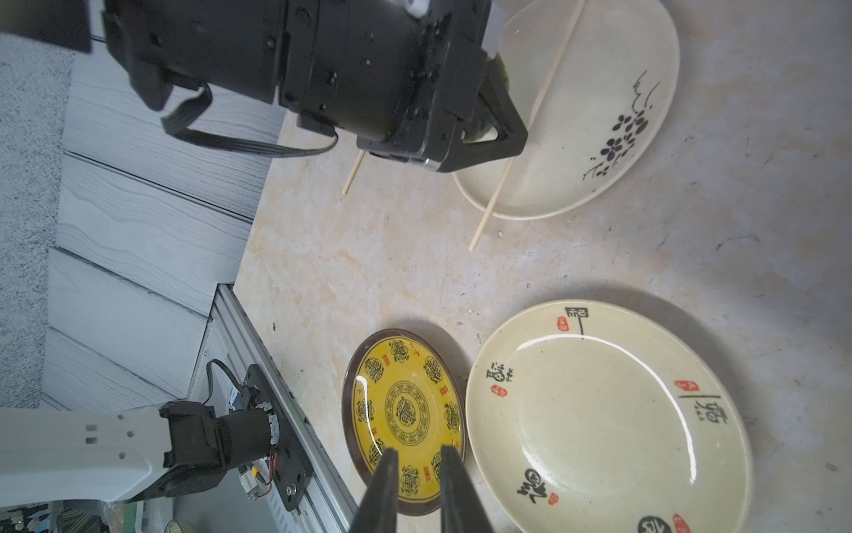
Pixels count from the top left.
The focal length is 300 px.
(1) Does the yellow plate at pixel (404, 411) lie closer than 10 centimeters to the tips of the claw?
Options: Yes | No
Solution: No
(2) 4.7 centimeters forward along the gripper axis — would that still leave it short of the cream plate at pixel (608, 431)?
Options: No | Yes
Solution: Yes
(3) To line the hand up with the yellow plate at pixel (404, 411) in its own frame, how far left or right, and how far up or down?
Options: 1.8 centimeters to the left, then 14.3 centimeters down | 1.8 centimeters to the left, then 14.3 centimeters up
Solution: 1.8 centimeters to the left, then 14.3 centimeters down
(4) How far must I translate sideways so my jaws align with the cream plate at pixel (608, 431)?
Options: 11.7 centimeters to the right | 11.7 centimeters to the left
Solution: 11.7 centimeters to the right
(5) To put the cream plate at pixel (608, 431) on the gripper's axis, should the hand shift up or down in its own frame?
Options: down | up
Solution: down
